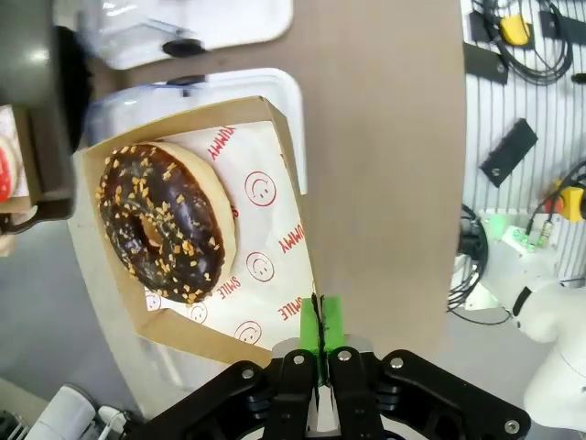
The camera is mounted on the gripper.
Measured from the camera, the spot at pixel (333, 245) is 524 millimeters away.
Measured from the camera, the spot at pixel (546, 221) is 560 millimeters away.
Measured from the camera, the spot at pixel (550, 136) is 544 millimeters away.
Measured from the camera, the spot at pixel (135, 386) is 2083 millimeters away.
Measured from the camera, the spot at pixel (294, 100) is 425 millimeters away.
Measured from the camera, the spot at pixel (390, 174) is 475 millimeters away.
